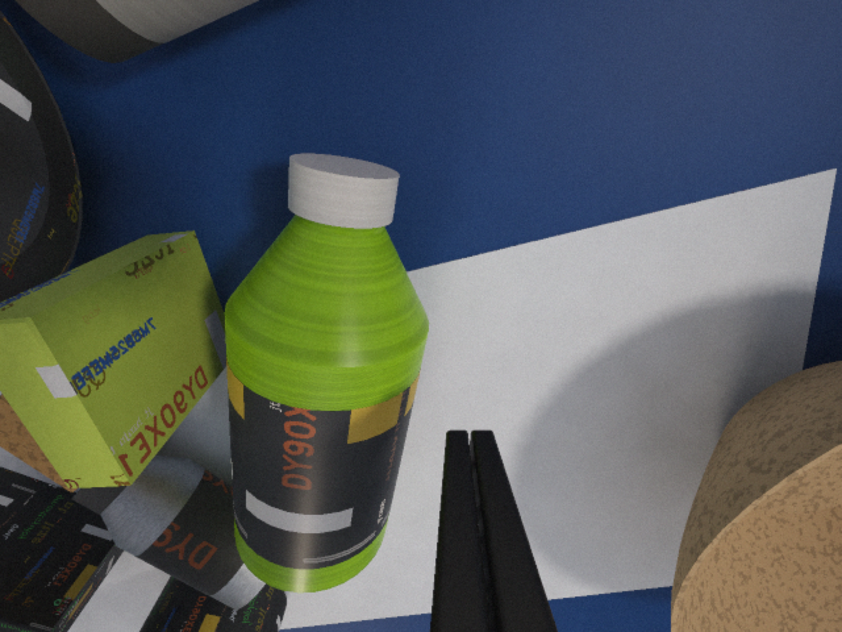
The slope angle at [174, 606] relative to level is 90 degrees.
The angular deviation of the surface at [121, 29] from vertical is 24 degrees.
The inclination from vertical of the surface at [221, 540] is 33 degrees.
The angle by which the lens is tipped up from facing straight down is 27 degrees.
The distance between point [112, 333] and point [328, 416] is 6.5 centimeters.
